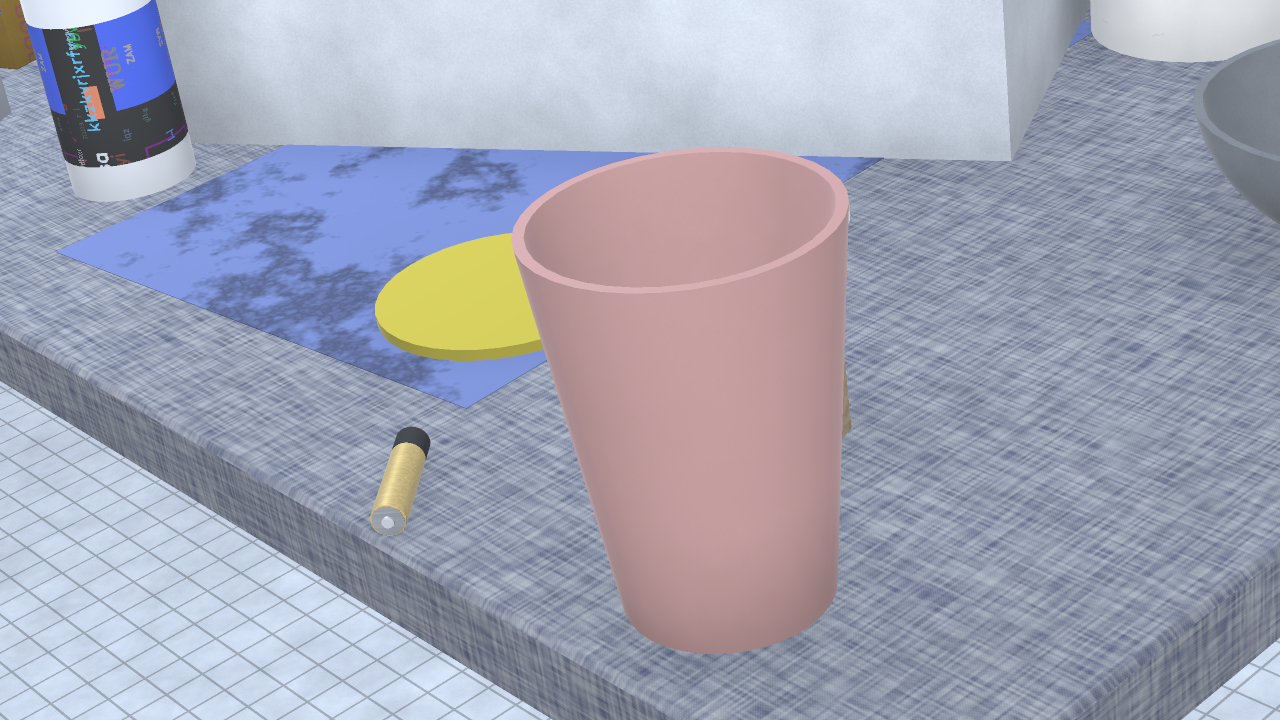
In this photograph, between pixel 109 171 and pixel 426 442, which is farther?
pixel 109 171

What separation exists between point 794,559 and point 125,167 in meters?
0.42

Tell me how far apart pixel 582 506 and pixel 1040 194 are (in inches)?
9.15

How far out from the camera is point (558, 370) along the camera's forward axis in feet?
1.65

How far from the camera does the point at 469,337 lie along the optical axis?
69.1 centimetres

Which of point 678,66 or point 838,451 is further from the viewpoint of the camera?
point 678,66

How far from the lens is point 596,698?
0.54 m

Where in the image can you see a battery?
[400, 481]

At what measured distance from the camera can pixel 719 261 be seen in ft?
1.79

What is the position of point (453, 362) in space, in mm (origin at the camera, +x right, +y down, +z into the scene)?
(-60, 1, 686)

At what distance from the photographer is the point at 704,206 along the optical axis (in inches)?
21.26

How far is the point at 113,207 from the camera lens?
843 mm

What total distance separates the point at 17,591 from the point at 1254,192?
1718mm

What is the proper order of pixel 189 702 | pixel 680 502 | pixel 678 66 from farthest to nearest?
pixel 189 702 > pixel 678 66 > pixel 680 502

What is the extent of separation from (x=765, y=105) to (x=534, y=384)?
0.18m

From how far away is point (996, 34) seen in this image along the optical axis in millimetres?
746

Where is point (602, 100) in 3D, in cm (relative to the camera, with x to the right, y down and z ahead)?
(-1.4, -10.0, 81.5)

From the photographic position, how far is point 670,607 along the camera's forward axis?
20.63 inches
